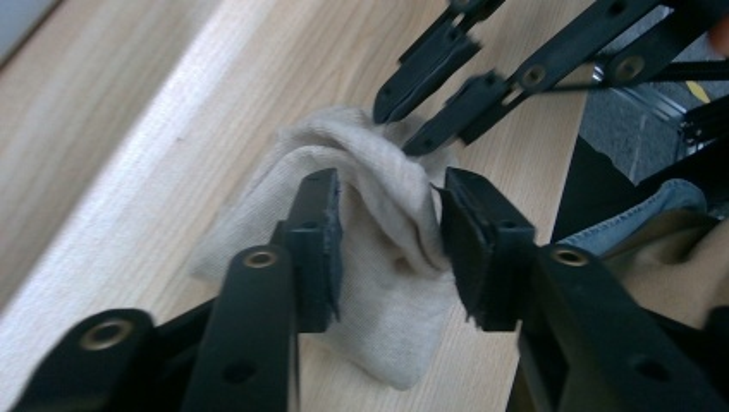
I'd like the distance from the camera to the spot at 308,52. Report lengths in inches. Roughly is fine. Approx. 6 inches
Is the small beige sock near 379,284 nearer the camera than the spot at 483,26, or is it the reverse? The small beige sock near 379,284
Compare the depth of the spot at 542,256 and the spot at 265,86. Which is farther? The spot at 265,86
Which is closer: the spot at 669,119, the spot at 169,136? The spot at 169,136
Report the depth value at the spot at 399,339. Report lengths in inches. Roughly is fine. Approx. 5 inches
Find the distance between the spot at 669,119 and the small beige sock near 379,284. Report lengths in inches. Roughly is fine. Approx. 59 inches
